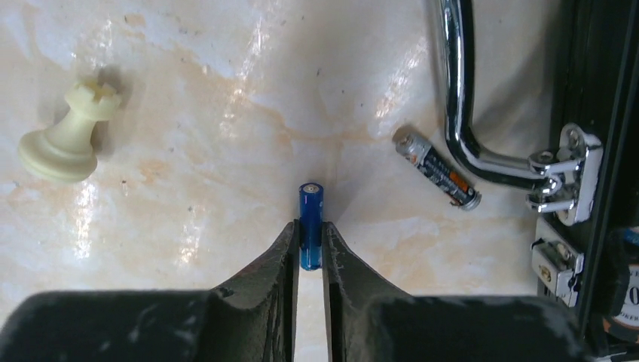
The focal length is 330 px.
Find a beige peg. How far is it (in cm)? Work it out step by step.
Location: (66, 136)
Endpoints: (37, 174), (117, 94)
Span in the image = √((117 - 37)² + (174 - 94)²) = 113 px
Physical span ≈ 3.9 cm
Depth = focal length × physical span / span in the image = 330 × 3.9 / 113 = 11.4 cm
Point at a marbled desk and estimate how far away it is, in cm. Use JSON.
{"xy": [211, 84], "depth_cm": 12.0}
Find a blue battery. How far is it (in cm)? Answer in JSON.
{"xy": [310, 215], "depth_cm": 13.7}
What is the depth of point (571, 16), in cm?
9.3
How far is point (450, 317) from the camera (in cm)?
3.3
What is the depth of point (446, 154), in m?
0.131
